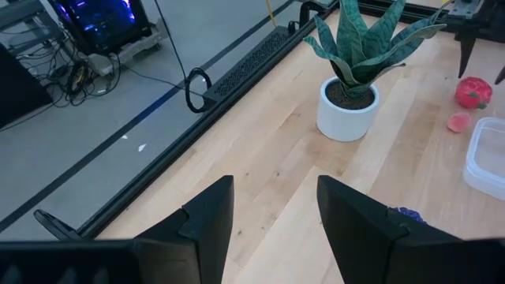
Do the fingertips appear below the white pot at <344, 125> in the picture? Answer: Yes.
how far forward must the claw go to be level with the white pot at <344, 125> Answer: 0.309m.
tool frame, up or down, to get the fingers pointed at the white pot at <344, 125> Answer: Down.
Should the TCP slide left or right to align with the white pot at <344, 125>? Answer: Right.
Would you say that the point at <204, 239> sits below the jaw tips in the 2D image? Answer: Yes.
